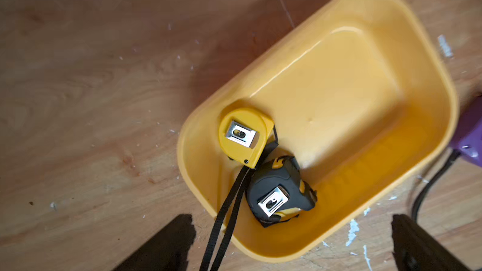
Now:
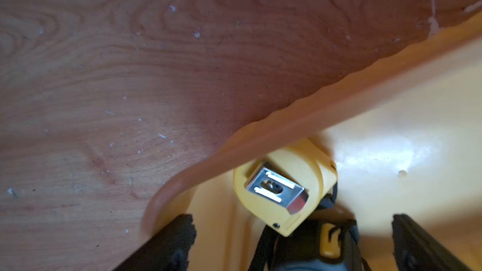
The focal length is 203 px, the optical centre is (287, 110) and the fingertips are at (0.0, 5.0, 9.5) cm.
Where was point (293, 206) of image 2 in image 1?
[252, 143]
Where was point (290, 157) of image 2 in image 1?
[245, 113]
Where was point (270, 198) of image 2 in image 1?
[240, 142]
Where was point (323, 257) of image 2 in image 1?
[273, 168]
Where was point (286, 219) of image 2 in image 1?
[251, 155]
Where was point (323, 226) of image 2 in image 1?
[274, 160]
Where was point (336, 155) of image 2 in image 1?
[274, 118]
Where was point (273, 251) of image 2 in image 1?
[248, 183]
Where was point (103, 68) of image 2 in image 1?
[137, 95]
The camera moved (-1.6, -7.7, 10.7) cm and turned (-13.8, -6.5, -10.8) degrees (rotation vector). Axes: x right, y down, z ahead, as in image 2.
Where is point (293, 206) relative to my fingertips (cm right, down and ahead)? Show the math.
Same point in image 1: (252, 143)
Lens distortion: small
Without the rotation = (252, 143) rotated by (13.8, 6.5, 10.8) degrees = (275, 89)
Disparity in y = 89 - 206 = -117 px
Pixels from centre = 89 - 110 = -21 px
Depth = (focal length · move down - pixels from centre · move ahead) / disparity = (203 · (-7.7) - (-21) · 10.7) / (-117) = (-1563.1 - (-224.7)) / (-117) = -1338.4 / (-117) = 11.4 cm
Right of the camera ≈ 0.3 cm
Down from the camera ≈ 5.1 cm
From the fingertips = (right, down, depth) - fingertips = (0.3, 5.1, 11.4) - (0.0, 5.0, 9.5) = (0.3, 0.1, 1.9) cm
Would the fingertips close on that exact spot? no
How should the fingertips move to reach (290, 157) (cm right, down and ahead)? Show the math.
Same point in image 1: (245, 113)
Lens distortion: small
Without the rotation = (245, 113) rotated by (13.8, 6.5, 10.8) degrees = (272, 58)
Disparity in y = 58 - 157 = -99 px
Pixels from centre = 58 - 110 = -52 px
Depth = (focal length · move down - pixels from centre · move ahead) / disparity = (203 · (-7.7) - (-52) · 10.7) / (-99) = (-1563.1 - (-556.4)) / (-99) = -1006.7 / (-99) = 10.2 cm
Right of the camera = (x - centre x) · depth / focal length = (290 - 287) · 10.2 / 203 = 0.2 cm
Down from the camera = (y - centre y) · depth / focal length = (157 - 110) · 10.2 / 203 = 2.4 cm
From the fingertips = (right, down, depth) - fingertips = (0.2, 2.4, 10.2) - (0.0, 5.0, 9.5) = (0.2, -2.6, 0.7) cm
Would the fingertips close on that exact spot? no
